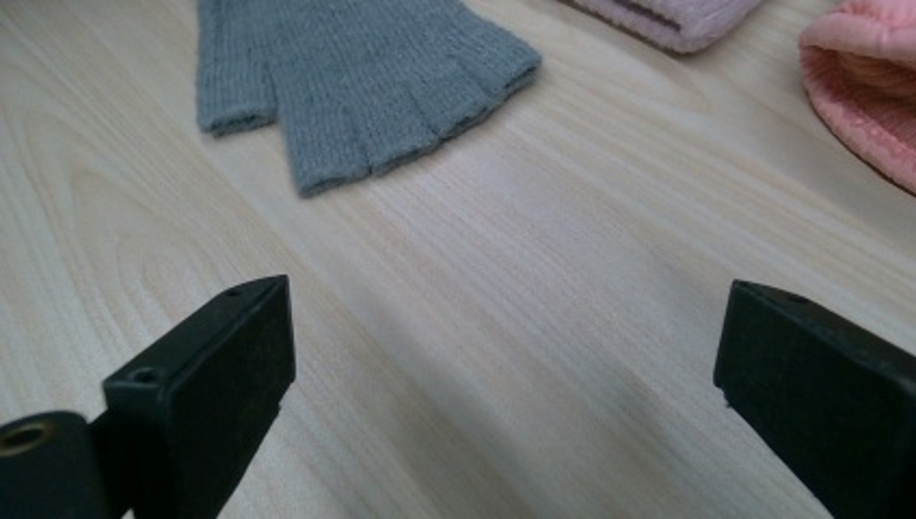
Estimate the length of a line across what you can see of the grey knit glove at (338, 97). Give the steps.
True span: about 11.4 cm
Edge pixels: (199, 97), (506, 97)
Span in the image = 506 - 199 = 307 px
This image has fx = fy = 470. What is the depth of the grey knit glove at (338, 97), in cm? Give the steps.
Depth = focal length * true span / span in the image = 470 * 11.4 / 307 = 17.5 cm
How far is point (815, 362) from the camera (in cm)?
6.8
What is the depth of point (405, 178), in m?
0.155
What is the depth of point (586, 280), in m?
0.135
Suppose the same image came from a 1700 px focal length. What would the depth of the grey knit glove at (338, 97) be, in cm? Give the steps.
Depth = focal length * true span / span in the image = 1700 * 11.4 / 307 = 63.1 cm
